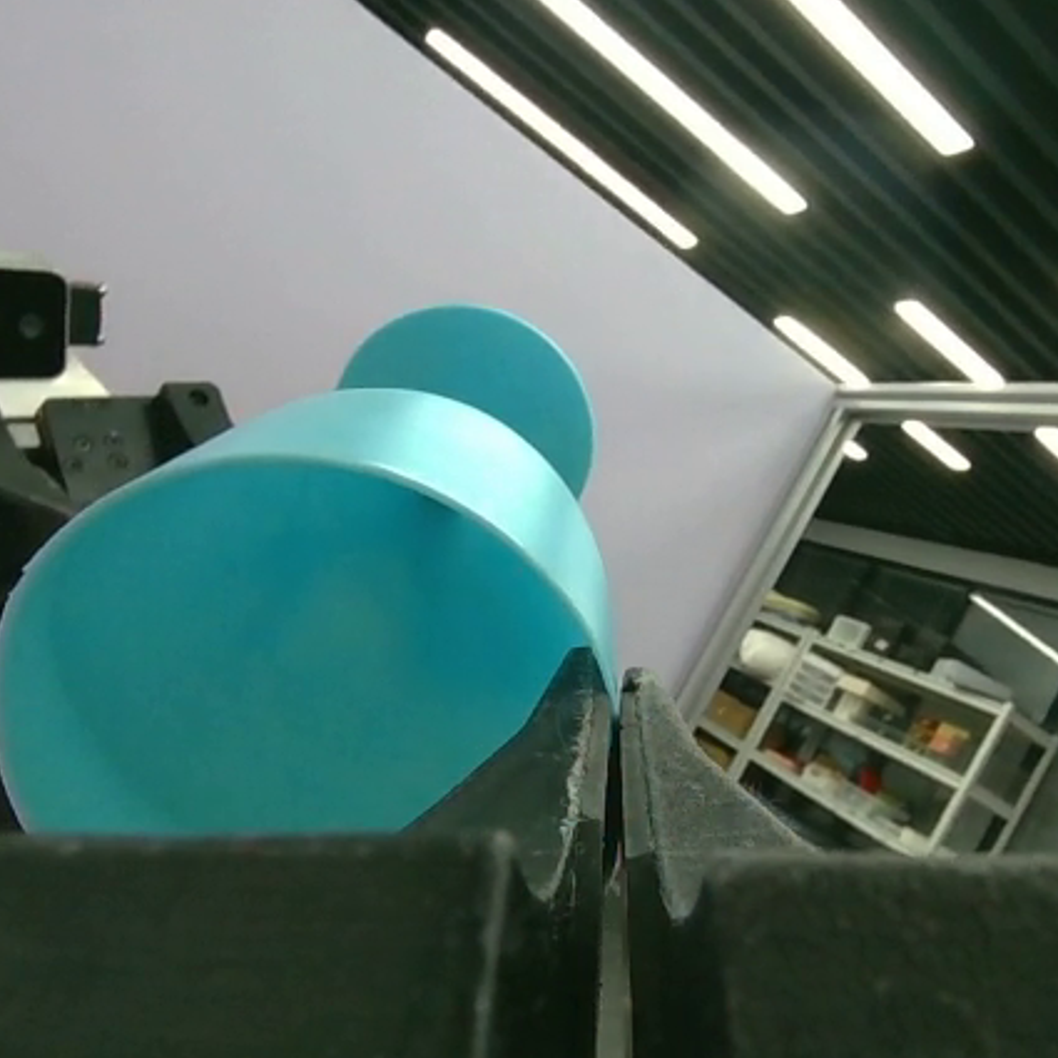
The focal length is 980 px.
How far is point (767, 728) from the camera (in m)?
5.210
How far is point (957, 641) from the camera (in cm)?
511.2
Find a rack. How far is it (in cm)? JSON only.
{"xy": [969, 782], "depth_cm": 435.9}
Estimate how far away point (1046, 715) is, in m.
4.685
